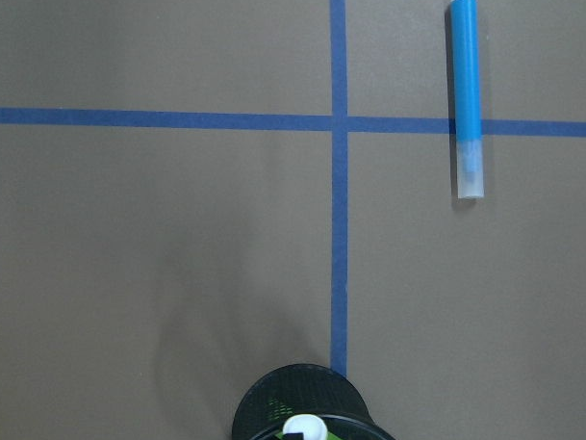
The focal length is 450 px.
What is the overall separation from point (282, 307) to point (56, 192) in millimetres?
154

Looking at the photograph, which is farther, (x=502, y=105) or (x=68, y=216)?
(x=502, y=105)

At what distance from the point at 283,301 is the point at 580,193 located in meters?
0.204

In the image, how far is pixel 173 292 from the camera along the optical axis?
0.269 meters

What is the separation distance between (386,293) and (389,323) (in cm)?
1.9

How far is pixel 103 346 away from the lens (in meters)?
0.264

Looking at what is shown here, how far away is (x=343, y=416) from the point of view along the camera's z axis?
7.46 inches

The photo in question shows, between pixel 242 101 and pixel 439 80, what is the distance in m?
0.128

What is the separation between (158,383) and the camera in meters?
0.265

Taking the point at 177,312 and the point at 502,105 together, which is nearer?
the point at 177,312

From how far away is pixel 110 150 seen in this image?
0.274m

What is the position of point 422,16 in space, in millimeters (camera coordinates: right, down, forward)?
(85, -133, 291)

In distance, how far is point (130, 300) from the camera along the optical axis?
0.877ft

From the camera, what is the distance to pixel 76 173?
27.2 centimetres

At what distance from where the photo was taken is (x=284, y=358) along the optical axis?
0.884 ft

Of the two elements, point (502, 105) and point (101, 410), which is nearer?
point (101, 410)

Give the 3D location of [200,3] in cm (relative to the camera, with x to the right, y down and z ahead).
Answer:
(-5.9, -13.8, 28.4)

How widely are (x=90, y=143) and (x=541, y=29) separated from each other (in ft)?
0.985

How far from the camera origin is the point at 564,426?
0.907ft

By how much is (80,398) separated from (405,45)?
295mm

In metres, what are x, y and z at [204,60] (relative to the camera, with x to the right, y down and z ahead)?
(-0.056, -0.100, 0.281)
